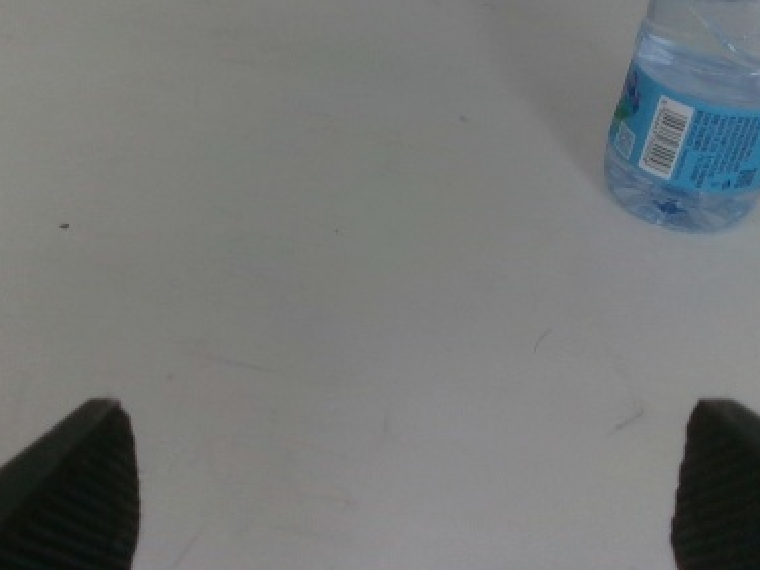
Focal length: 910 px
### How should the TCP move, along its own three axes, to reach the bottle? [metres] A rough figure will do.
0.12 m right, 0.03 m up, 0.23 m forward

